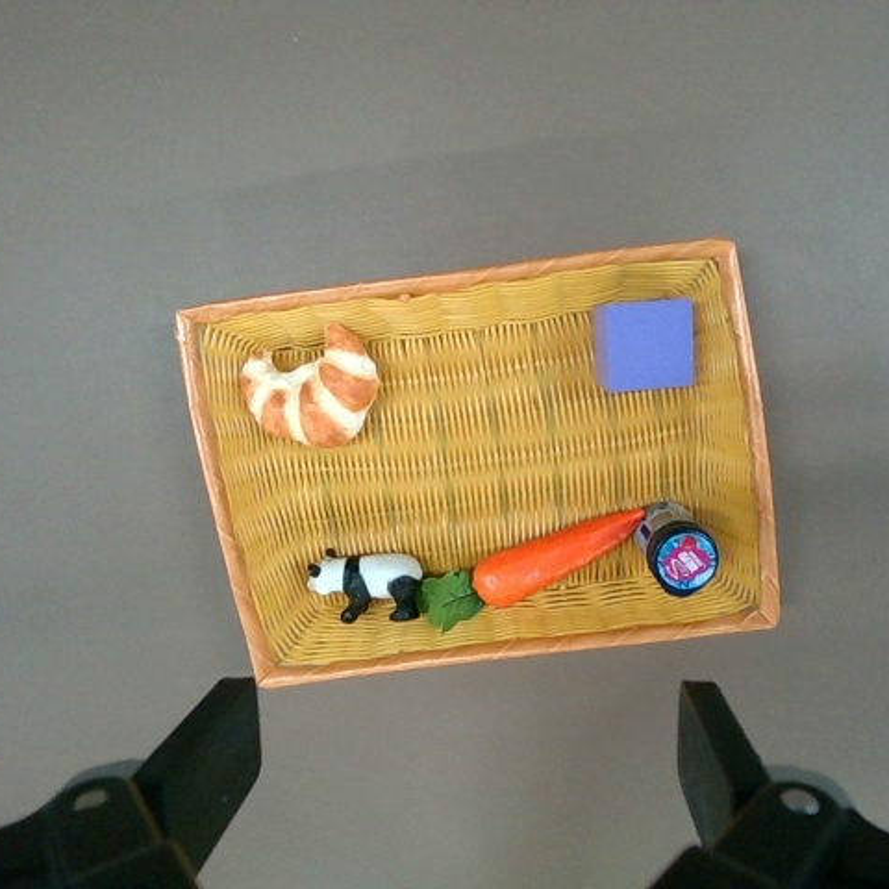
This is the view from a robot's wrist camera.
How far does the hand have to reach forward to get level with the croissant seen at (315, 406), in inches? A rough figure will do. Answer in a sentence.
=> Along the gripper's pointing direction, the croissant seen at (315, 406) lies ahead of the fingertips by 14 inches.
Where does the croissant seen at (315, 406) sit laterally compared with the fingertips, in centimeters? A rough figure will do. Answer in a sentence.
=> I need to move sideways to line up with the croissant seen at (315, 406), and the move is 13 centimeters left.
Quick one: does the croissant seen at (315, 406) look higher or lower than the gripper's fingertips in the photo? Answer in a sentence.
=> The croissant seen at (315, 406) is higher in the photo.
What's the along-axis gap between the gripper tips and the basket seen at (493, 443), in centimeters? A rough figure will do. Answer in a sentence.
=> The forward offset of the basket seen at (493, 443) from the gripper's fingertips along the gripper's pointing direction is 41 centimeters.
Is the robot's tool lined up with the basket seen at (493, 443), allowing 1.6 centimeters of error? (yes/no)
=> no
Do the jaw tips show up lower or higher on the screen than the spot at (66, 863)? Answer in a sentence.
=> In the image, the jaw tips appear higher than the spot at (66, 863).
